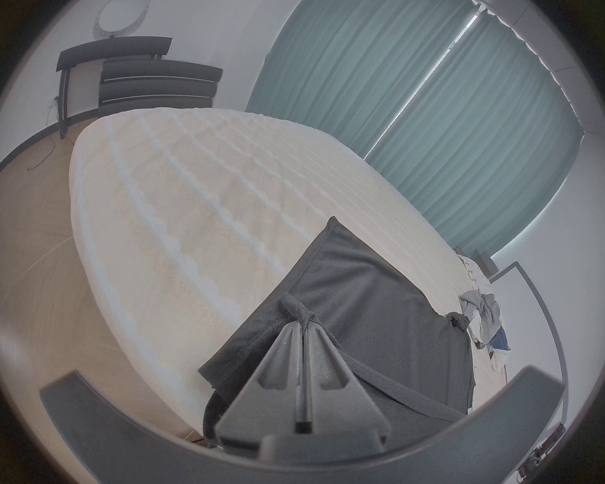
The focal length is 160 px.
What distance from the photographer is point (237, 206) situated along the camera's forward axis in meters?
0.210

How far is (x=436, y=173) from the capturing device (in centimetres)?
112.8

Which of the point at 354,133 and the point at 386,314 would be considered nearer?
the point at 386,314

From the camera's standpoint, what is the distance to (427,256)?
506mm

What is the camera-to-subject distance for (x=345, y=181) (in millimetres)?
499

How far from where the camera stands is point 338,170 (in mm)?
541

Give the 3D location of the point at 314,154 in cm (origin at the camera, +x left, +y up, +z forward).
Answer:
(-4.7, 31.5, 54.4)

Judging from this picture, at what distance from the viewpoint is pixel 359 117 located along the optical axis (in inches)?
49.59

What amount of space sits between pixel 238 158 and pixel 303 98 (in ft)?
5.923

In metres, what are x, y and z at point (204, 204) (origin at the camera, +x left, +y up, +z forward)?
(0.122, 0.047, 0.183)

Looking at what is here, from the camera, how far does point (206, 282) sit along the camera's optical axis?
0.136 meters

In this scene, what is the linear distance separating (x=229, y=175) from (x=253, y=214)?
9.0 cm

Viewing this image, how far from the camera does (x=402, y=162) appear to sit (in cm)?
125.3

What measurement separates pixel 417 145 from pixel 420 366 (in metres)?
1.628

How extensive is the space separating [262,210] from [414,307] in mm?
317

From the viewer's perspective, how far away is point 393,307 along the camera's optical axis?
0.227 m

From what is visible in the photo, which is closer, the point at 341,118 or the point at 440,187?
the point at 440,187

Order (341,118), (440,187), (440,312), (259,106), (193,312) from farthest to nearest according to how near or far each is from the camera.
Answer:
(259,106)
(341,118)
(440,187)
(440,312)
(193,312)

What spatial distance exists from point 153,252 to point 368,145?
1.731 m

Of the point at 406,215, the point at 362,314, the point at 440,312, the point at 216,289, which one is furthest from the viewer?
the point at 406,215

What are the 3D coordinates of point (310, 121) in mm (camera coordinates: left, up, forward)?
(-90, 1311, 1527)

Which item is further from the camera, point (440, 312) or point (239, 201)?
point (440, 312)

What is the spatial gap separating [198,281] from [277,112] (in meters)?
2.243
